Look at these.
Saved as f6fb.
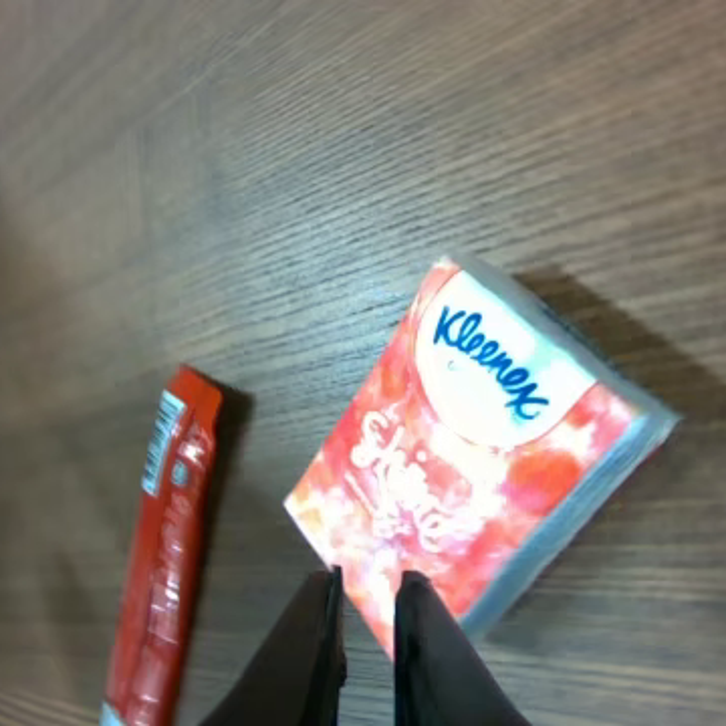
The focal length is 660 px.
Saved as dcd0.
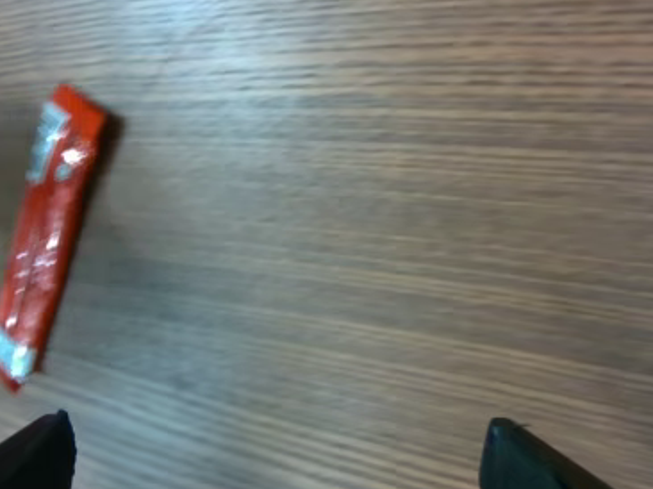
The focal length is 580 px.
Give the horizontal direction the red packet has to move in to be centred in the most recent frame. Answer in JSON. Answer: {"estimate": "right"}
